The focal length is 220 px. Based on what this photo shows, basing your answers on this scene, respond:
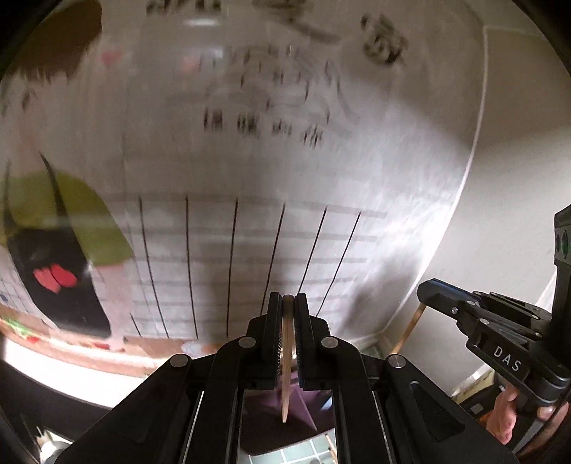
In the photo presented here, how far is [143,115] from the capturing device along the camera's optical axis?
0.372ft

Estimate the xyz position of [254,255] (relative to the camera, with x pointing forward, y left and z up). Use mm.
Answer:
(207, 30, -14)

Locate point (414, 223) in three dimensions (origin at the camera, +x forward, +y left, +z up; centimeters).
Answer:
(25.1, -16.7, 2.3)

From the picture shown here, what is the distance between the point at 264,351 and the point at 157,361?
295mm

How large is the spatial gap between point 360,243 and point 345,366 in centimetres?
18.8

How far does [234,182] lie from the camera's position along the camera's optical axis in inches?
6.46

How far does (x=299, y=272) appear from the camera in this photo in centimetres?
23.6

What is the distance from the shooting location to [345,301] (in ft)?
0.960

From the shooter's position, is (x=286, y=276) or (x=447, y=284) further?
(x=286, y=276)

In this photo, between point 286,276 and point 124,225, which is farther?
point 286,276

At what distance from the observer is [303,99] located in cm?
14.2

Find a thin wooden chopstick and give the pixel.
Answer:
(286, 375)

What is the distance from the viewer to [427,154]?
19.9 cm

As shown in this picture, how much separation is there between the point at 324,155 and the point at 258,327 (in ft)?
0.469

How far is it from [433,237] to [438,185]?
3.49 inches

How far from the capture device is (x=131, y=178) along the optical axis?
0.134m

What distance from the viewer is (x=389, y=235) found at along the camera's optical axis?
24.7cm

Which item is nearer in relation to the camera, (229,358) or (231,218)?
(229,358)
